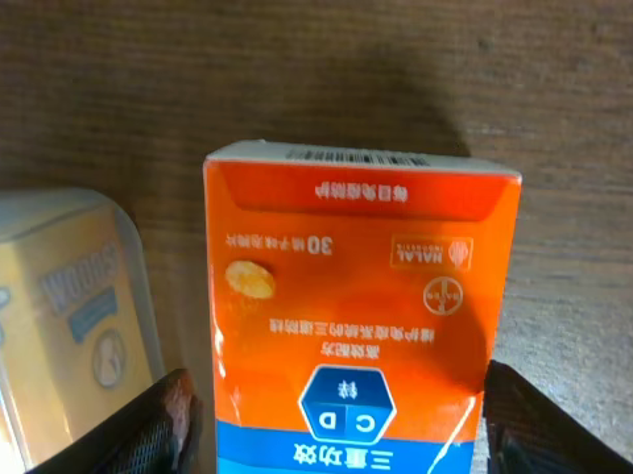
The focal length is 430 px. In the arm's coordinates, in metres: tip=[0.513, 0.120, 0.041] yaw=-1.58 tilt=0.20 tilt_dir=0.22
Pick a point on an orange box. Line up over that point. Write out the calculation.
Orange box: pixel (359, 329)
Spot straight below the gripper: (322, 375)
Gap right in the picture ≈ 0.009 m
Gap up in the picture ≈ 0.012 m
Picture right, in the arm's axes = (cos(yaw), sin(yaw)) = (cos(-1.58), sin(-1.58)) = (-0.009, -1.000)
Picture up, in the arm's axes = (-sin(yaw), cos(yaw)) = (1.000, -0.009)
Move = gap right · picture right + gap up · picture up = 0.009 · (-0.009, -1.000) + 0.012 · (1.000, -0.009) = (0.012, -0.009) m
Target = tip + move = (0.513, 0.120) + (0.012, -0.009) = (0.525, 0.111) m
Length of the move = √(0.012² + (-0.009)²) = 0.015 m
Lined up before moving (within 0.02 m)? 0.015 < 0.02, so yes
